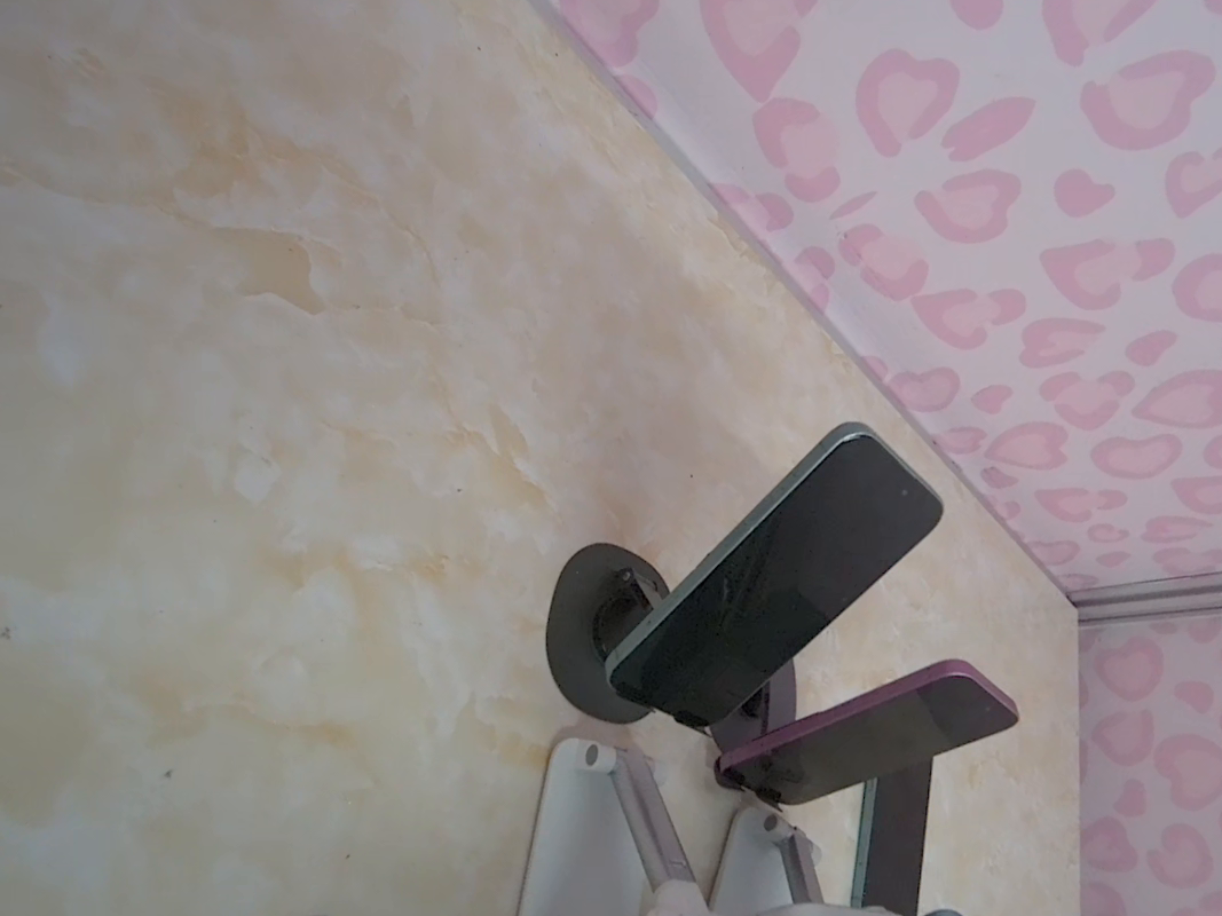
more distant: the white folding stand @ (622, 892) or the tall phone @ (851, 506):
the white folding stand
